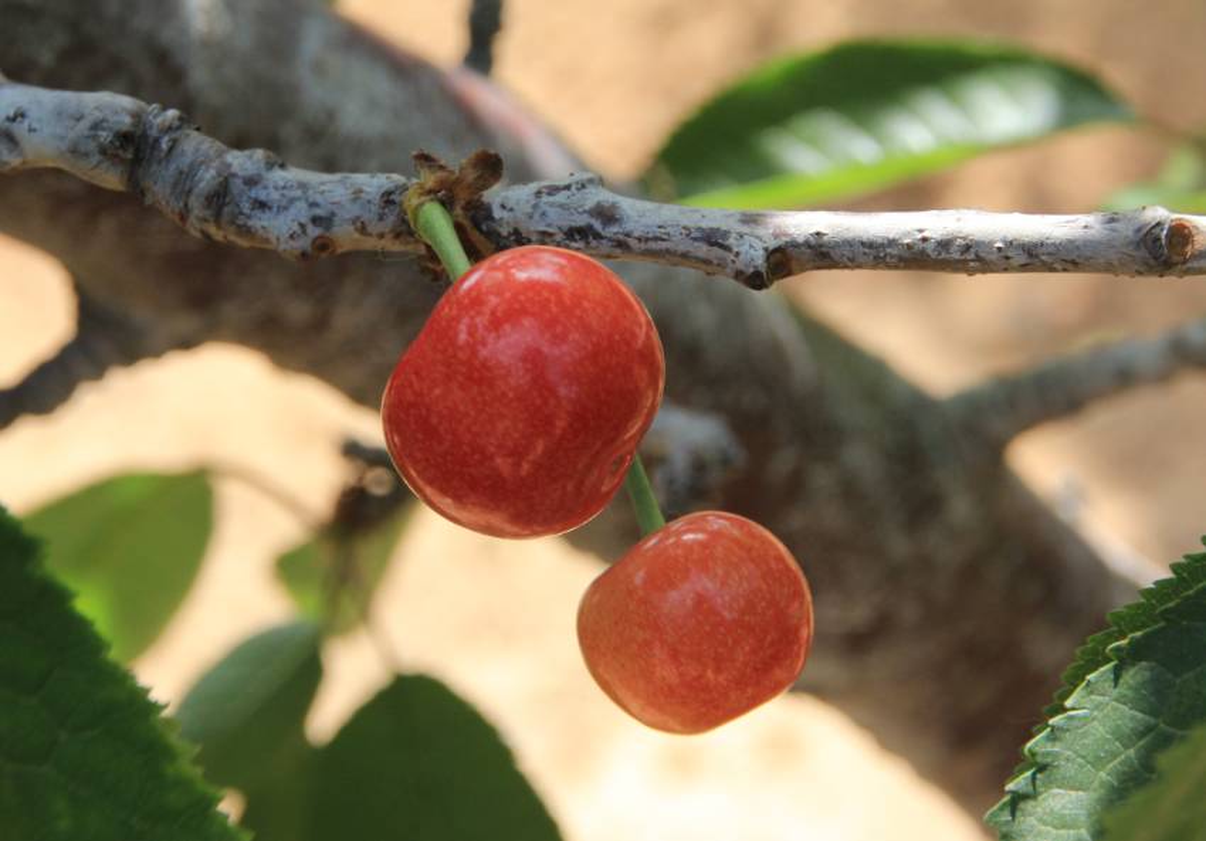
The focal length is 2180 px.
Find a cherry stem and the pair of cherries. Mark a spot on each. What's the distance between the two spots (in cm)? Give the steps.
Cherry stem: pixel (441, 237), depth ~ 16.6 cm
Pair of cherries: pixel (561, 458), depth ~ 16.3 cm
Gap across the image ~ 1.9 cm
Depth gap = 16.6 - 16.3 = 0.3 cm
Total distance = sqrt(gap across the image**2 + depth gap**2) = sqrt(1.9**2 + 0.3**2) = 1.9 cm
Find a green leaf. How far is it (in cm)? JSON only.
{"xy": [870, 122], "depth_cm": 34.9}
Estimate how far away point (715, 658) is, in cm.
18.2
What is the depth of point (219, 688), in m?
0.312
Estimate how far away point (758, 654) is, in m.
0.183
